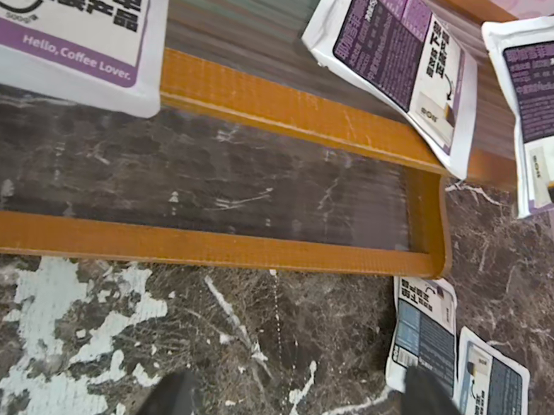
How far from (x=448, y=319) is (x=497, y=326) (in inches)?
4.18

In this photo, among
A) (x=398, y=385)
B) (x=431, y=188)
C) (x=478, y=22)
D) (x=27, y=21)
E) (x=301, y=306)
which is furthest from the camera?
(x=431, y=188)

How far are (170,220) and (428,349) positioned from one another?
26.2 cm

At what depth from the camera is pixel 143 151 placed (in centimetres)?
34.1

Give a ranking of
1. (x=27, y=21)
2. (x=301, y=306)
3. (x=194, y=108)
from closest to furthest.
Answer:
(x=27, y=21), (x=194, y=108), (x=301, y=306)

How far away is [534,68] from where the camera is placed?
297 millimetres

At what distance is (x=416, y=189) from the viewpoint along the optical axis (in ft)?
1.587

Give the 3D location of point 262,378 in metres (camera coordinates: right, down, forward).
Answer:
(-0.010, 0.112, 0.369)

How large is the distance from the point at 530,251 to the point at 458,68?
0.423m

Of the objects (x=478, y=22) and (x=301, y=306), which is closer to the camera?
(x=478, y=22)

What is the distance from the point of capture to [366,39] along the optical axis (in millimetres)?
244

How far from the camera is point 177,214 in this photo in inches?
13.76

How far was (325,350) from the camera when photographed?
15.96 inches

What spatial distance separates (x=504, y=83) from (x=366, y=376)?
0.255 meters

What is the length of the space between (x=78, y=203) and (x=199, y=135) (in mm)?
99

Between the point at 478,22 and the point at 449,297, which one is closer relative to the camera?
the point at 478,22

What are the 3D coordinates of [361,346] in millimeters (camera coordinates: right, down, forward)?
(74, 108, 429)

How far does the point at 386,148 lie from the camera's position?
0.820 feet

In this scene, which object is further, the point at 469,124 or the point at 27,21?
the point at 469,124

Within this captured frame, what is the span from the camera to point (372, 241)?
45.2cm

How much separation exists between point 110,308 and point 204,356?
72 mm

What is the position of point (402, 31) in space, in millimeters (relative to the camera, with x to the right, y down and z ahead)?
(74, -97, 262)

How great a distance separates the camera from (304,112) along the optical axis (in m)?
0.220
